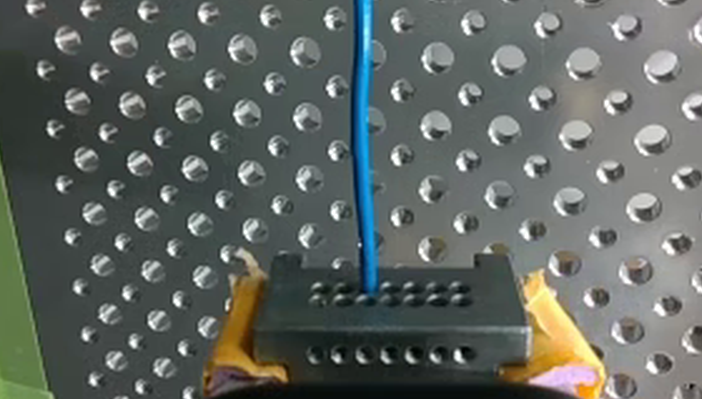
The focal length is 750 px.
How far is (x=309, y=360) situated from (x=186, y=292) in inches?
6.59

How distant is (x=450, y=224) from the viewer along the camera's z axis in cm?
23.1

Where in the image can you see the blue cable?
[362,101]

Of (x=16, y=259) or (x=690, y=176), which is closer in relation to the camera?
(x=690, y=176)

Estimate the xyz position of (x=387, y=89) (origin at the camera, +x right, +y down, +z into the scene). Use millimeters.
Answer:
(11, -32, 221)

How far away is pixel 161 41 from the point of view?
0.776ft

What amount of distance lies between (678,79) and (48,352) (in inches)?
9.65

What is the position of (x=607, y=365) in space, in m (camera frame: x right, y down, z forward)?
(0.080, 0.052, 0.233)

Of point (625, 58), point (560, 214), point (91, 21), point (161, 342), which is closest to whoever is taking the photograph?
point (625, 58)

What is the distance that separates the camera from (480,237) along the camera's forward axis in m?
0.23

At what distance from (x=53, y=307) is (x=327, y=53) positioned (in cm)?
15.0

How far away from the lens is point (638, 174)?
209 mm

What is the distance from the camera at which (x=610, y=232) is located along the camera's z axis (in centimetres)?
22.0

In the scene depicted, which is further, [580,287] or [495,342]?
[580,287]

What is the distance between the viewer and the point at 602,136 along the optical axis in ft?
0.68

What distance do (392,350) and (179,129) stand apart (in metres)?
0.16

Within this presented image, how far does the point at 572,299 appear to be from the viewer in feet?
0.75

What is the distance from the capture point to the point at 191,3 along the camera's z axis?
0.752 ft
